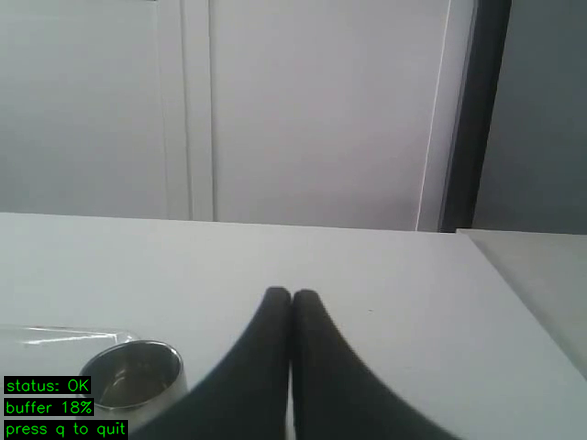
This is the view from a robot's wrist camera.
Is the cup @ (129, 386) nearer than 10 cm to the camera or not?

no

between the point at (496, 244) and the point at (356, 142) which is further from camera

point at (356, 142)

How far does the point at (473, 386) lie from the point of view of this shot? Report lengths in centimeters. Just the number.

42.7

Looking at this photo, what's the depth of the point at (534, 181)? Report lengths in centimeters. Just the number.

90.0

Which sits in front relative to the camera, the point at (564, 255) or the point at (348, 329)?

point at (348, 329)

